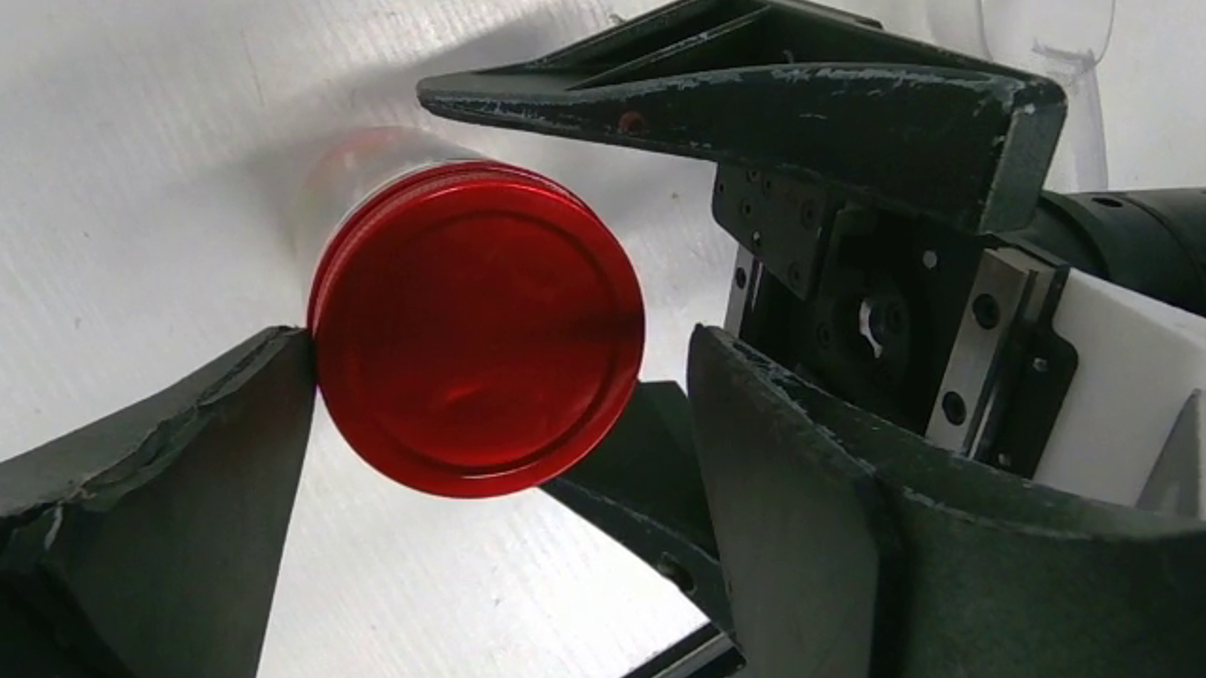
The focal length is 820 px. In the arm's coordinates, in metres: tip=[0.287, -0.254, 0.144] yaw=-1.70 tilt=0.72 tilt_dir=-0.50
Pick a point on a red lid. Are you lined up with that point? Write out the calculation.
Red lid: at (477, 328)
Going straight down, the gripper lands at: (498, 345)
Error right in the image: about -0.004 m
Error up in the image: about 0.003 m
Image right, in the arm's axes = (cos(yaw), sin(yaw)) = (cos(-1.70), sin(-1.70)) = (-0.129, -0.992)
Image up, in the arm's axes = (-sin(yaw), cos(yaw)) = (0.992, -0.129)
Move = error right * image right + error up * image up = -0.004 * (-0.129, -0.992) + 0.003 * (0.992, -0.129) = (0.003, 0.004) m
New position = tip + move = (0.287, -0.254) + (0.003, 0.004) = (0.290, -0.250) m
Length of the move = sqrt(0.003^2 + 0.004^2) = 0.005 m
Lined up (within 0.02 m)? 0.005 < 0.02, so yes
